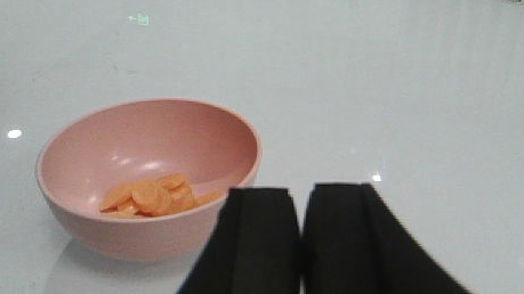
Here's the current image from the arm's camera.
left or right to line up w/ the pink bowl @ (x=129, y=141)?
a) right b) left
b)
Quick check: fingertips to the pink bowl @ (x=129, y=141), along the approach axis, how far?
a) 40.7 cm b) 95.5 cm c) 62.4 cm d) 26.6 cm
d)
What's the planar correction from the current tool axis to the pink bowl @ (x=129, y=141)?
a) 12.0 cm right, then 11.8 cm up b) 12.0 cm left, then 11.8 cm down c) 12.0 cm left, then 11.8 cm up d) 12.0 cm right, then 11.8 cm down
b)
